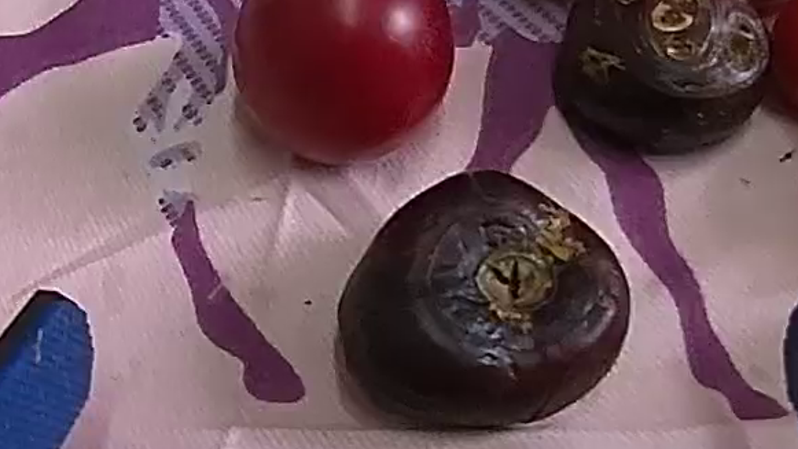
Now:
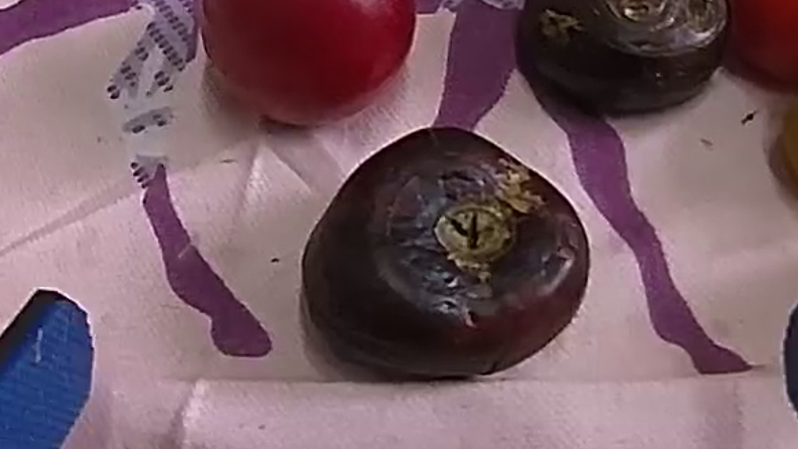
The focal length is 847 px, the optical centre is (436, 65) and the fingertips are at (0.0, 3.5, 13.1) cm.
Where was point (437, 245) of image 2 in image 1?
[478, 295]
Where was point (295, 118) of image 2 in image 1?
[328, 157]
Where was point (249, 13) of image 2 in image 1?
[283, 49]
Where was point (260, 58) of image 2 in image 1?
[293, 95]
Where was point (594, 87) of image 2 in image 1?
[633, 126]
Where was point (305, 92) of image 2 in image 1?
[339, 131]
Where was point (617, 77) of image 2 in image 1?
[657, 116]
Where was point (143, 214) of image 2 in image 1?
[171, 253]
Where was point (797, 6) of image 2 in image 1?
out of view
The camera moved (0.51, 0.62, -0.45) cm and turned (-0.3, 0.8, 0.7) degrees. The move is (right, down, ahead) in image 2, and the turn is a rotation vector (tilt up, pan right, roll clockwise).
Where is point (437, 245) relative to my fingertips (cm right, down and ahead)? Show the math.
In image 1: (478, 295)
Lens distortion: small
With the camera's turn undone = (478, 295) rotated by (0.3, -0.8, -0.7) degrees = (469, 290)
Disparity in y = 290 - 245 = 45 px
Pixels from centre = 290 - 65 = 225 px
Depth = (focal length * move down - pixels from centre * move ahead) / disparity = (847 * 0.62 - 225 * (-0.45)) / 45 = (525.14 - (-101.25)) / 45 = 626.39 / 45 = 13.9 cm
Right of the camera = (x - centre x) * depth / focal length = (437 - 436) * 13.9 / 847 = 0.0 cm
Down from the camera = (y - centre y) * depth / focal length = (245 - 65) * 13.9 / 847 = 3.0 cm
Offset = (right, down, depth) - fingertips = (0.0, 3.0, 13.9) - (0.0, 3.5, 13.1) = (0.0, -0.5, 0.8) cm
Between the fingers? maybe
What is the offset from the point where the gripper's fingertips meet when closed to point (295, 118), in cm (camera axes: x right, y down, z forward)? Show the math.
In image 1: (328, 157)
Lens distortion: small
With the camera's turn undone = (328, 157) rotated by (0.3, -0.8, -0.7) degrees = (317, 154)
Disparity in y = 154 - 118 = 36 px
Pixels from centre = 154 - 65 = 89 px
Depth = (focal length * move down - pixels from centre * move ahead) / disparity = (847 * 0.62 - 89 * (-0.45)) / 36 = (525.14 - (-40.05)) / 36 = 565.19 / 36 = 15.7 cm
Right of the camera = (x - centre x) * depth / focal length = (295 - 436) * 15.7 / 847 = -2.6 cm
Down from the camera = (y - centre y) * depth / focal length = (118 - 65) * 15.7 / 847 = 1.0 cm
Offset = (right, down, depth) - fingertips = (-2.6, 1.0, 15.7) - (0.0, 3.5, 13.1) = (-2.6, -2.5, 2.6) cm
Between the fingers? no
